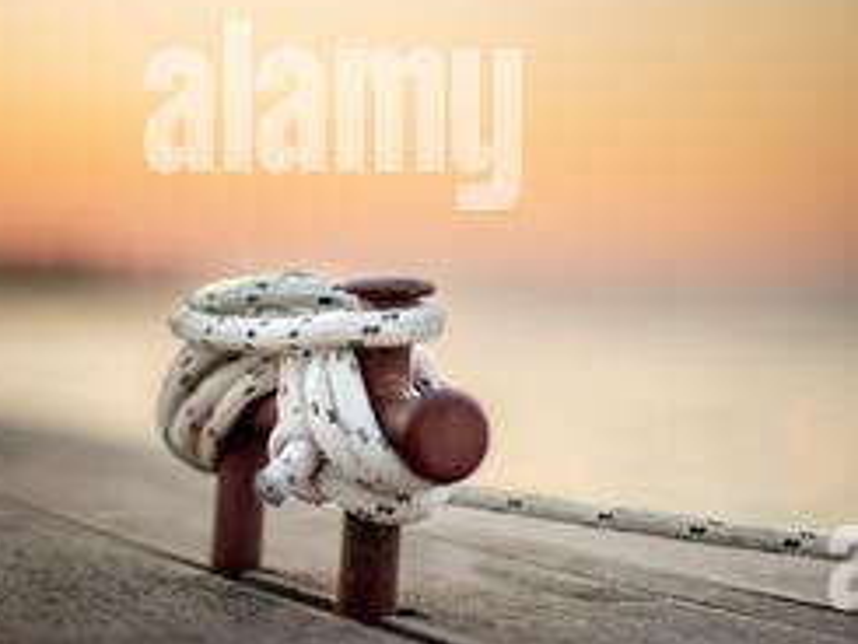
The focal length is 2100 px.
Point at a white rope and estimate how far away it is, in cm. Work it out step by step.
Location: (306, 390)
Edges: (173, 313), (446, 491)
Size in pixels = sqrt((446 - 173)^2 + (491 - 313)^2) = 326 px
Actual size ≈ 14.0 cm
Distance from the camera = focal length * actual size / size in pixels = 2100 * 14.0 / 326 = 90.2 cm
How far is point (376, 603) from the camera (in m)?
0.854
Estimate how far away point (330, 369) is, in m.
0.881
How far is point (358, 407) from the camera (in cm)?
86.2
